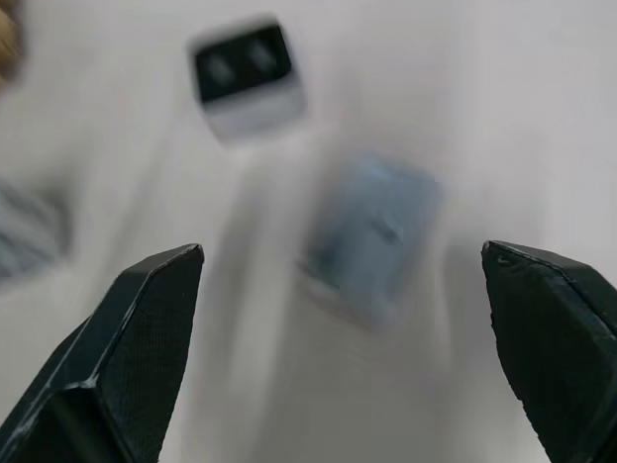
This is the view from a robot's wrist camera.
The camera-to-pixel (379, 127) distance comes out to 15.2 centimeters.
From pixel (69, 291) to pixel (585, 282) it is 15.6 centimeters.
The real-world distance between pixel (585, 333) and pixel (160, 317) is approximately 7.3 centimeters.
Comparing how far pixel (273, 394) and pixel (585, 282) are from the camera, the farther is pixel (273, 394).
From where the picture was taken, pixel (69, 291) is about 14.2 centimeters away.
